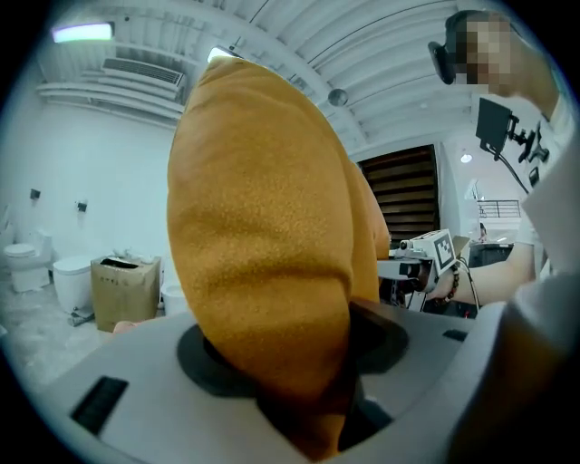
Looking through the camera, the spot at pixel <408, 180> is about 6.3 feet away.
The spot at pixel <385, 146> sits 5.1 feet from the camera.
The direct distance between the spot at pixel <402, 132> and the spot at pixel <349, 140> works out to 2.7 feet.
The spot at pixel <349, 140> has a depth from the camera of 6.1 feet.
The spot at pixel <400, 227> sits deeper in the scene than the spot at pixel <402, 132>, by 4.5 feet.
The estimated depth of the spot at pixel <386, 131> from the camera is 4.9 feet.
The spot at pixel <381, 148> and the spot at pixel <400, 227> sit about 6.4 feet from each other.
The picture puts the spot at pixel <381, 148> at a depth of 5.3 feet.
